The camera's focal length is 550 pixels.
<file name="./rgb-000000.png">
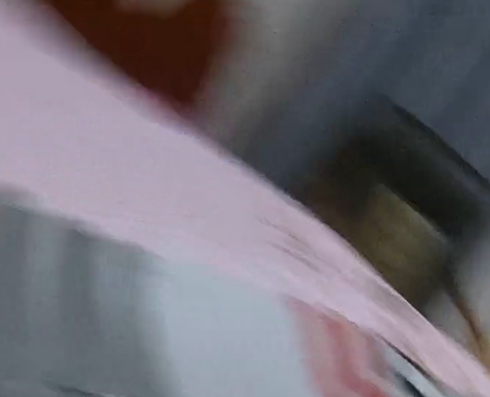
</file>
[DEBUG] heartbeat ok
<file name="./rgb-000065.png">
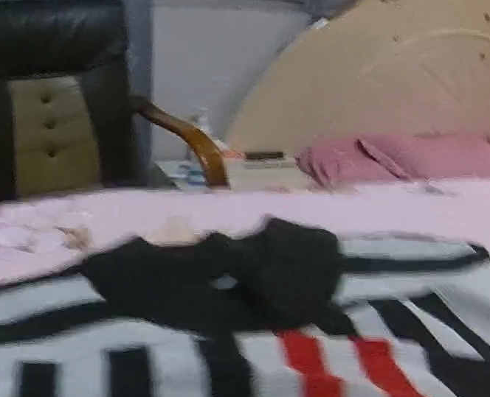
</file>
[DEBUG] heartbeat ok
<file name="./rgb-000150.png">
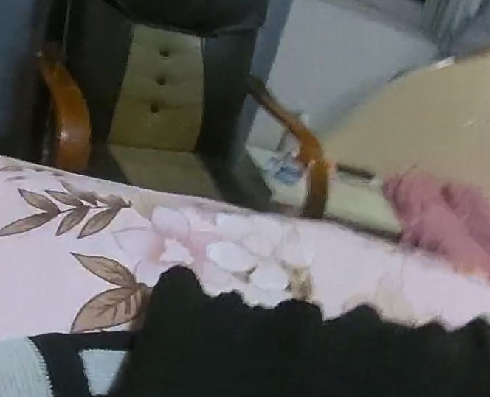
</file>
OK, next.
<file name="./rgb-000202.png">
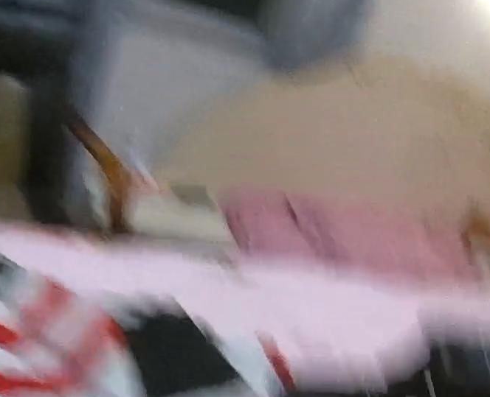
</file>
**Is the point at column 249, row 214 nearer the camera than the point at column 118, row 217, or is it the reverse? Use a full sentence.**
For the point at column 249, row 214 versus the point at column 118, row 217, closer to the camera is the point at column 118, row 217.

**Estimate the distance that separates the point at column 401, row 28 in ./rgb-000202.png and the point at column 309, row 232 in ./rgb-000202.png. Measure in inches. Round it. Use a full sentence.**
The segment joining the point at column 401, row 28 in ./rgb-000202.png and the point at column 309, row 232 in ./rgb-000202.png has a length of 32 inches.

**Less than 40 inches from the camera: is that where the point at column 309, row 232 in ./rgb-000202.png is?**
Nope.

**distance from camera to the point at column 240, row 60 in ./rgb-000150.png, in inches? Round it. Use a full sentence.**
Measured from the camera, the point at column 240, row 60 in ./rgb-000150.png is 51 inches away.

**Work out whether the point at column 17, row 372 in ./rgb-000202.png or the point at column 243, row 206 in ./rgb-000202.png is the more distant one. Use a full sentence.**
Of the two, the point at column 17, row 372 in ./rgb-000202.png and the point at column 243, row 206 in ./rgb-000202.png, the farther is the point at column 243, row 206 in ./rgb-000202.png.

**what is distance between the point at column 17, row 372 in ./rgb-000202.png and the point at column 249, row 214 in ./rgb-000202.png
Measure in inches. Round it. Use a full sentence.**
The Euclidean distance from the point at column 17, row 372 in ./rgb-000202.png to the point at column 249, row 214 in ./rgb-000202.png measures 58 inches.

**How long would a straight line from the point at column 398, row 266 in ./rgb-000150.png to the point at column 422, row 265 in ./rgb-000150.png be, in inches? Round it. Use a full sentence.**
The segment joining the point at column 398, row 266 in ./rgb-000150.png and the point at column 422, row 265 in ./rgb-000150.png has a length of 1 inch.

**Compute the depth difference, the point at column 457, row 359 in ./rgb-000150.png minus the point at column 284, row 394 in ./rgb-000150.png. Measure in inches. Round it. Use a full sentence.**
From the viewpoint, the point at column 457, row 359 in ./rgb-000150.png is farther than the point at column 284, row 394 in ./rgb-000150.png by approximately 3 inches.

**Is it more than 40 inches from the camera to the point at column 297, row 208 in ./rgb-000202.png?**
Yep.

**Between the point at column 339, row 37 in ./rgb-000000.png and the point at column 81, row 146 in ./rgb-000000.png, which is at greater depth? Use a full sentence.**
Seen from the camera, of the point at column 339, row 37 in ./rgb-000000.png and the point at column 81, row 146 in ./rgb-000000.png the further one is the point at column 339, row 37 in ./rgb-000000.png.

